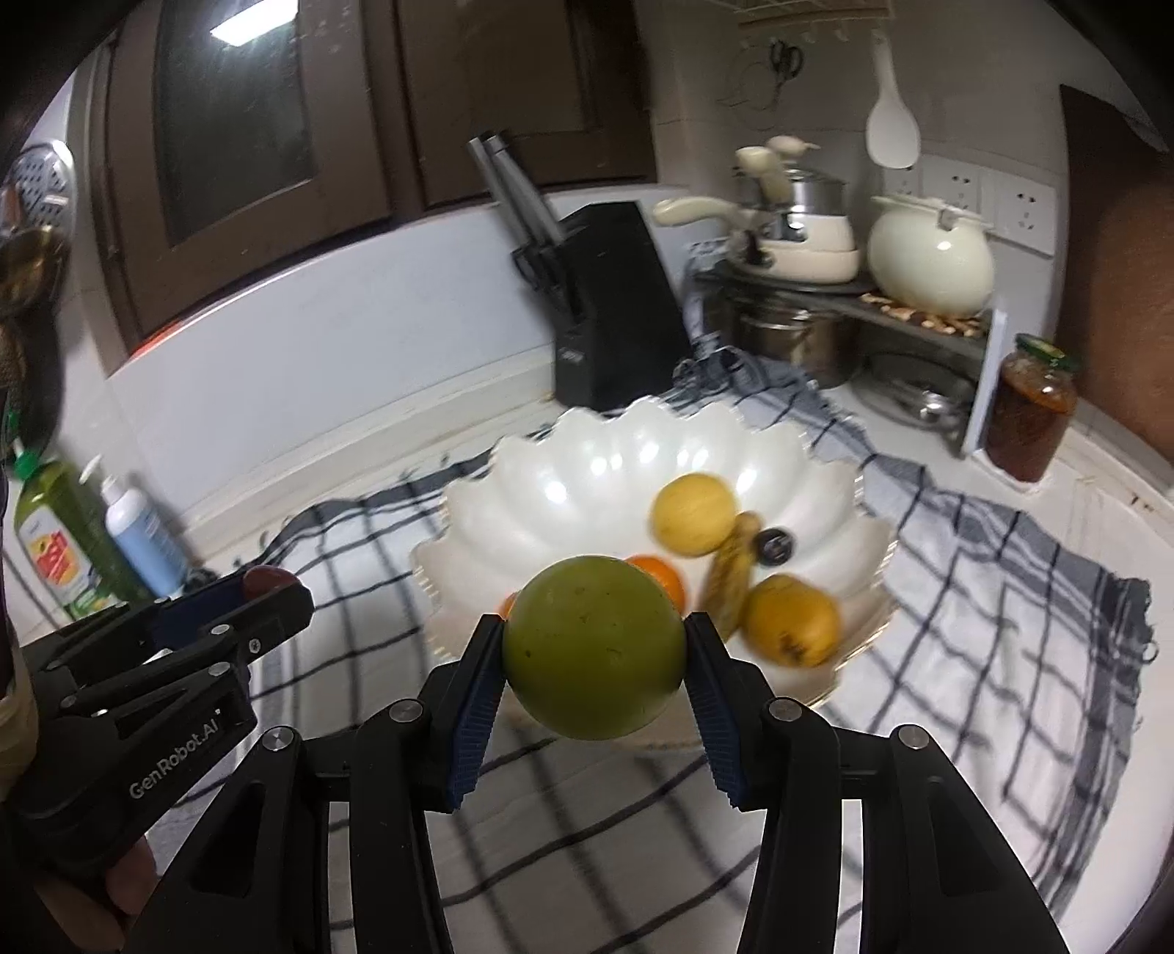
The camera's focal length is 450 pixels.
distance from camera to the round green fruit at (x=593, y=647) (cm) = 9
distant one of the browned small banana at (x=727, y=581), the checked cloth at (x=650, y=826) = browned small banana
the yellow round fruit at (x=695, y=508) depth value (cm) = 28
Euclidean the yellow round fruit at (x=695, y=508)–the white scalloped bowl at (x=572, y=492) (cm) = 11
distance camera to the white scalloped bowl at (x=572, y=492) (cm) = 36
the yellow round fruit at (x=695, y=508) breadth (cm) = 5
